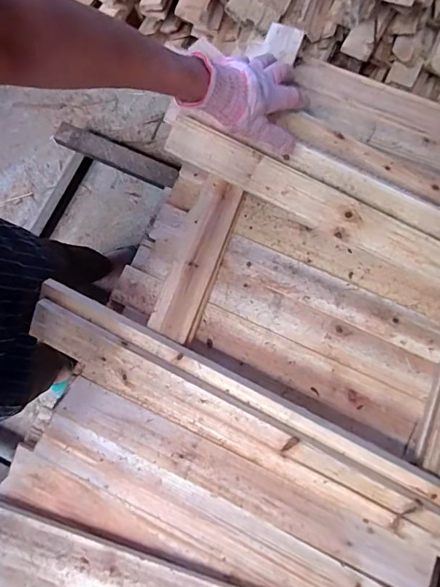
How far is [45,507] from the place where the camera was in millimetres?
514

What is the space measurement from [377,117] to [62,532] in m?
0.69

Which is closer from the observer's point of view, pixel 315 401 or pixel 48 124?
pixel 315 401

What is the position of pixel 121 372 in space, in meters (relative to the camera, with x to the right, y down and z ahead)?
(-0.124, 0.097, 0.529)

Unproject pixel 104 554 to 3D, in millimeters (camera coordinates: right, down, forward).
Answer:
(-132, 295, 497)

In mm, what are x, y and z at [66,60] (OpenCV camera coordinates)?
(-126, -191, 325)

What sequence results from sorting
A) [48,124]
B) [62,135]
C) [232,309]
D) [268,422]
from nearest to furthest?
1. [268,422]
2. [232,309]
3. [62,135]
4. [48,124]

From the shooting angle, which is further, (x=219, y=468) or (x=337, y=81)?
(x=337, y=81)

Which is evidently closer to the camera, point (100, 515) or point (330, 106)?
point (100, 515)

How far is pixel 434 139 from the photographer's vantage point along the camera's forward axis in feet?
2.01

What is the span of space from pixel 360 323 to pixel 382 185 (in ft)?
0.59

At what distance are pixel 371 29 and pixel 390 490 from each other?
72.3 centimetres

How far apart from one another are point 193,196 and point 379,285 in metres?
0.29

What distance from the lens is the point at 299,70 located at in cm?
62.5

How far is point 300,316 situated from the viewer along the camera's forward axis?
1.876 feet

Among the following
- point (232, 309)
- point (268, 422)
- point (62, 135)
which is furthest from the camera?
point (62, 135)

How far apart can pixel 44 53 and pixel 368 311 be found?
1.555 ft

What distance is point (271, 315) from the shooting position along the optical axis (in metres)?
0.57

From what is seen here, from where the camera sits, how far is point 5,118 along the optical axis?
4.264 feet

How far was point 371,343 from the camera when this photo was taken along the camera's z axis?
569 millimetres

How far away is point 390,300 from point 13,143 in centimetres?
124.5

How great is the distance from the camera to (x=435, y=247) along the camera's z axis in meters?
0.53

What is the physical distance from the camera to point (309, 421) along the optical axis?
513 mm
